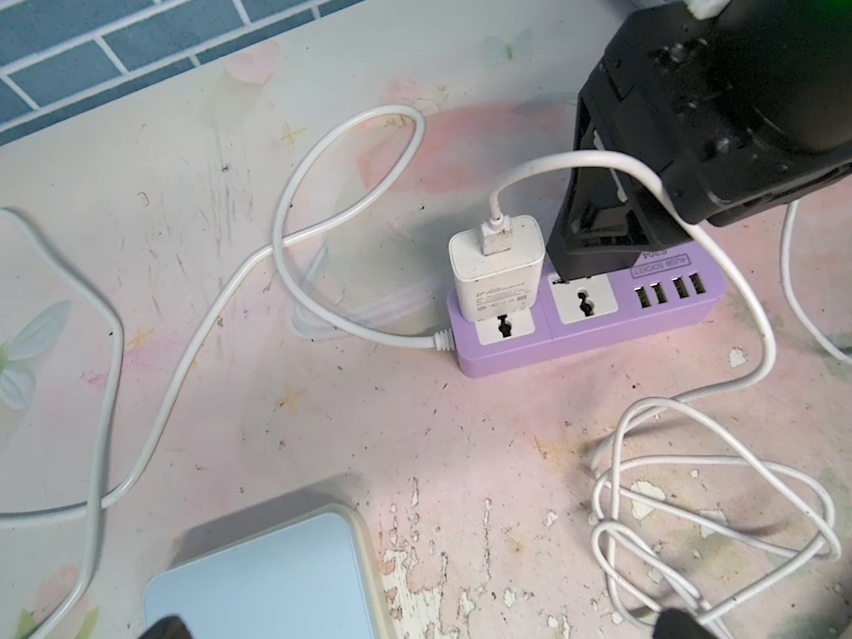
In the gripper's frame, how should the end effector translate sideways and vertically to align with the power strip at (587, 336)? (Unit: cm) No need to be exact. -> right: 10 cm / down: 3 cm
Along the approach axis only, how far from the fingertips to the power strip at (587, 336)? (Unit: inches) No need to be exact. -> 7 in
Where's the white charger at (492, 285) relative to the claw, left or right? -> right
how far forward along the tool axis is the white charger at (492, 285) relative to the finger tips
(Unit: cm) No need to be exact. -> 16 cm
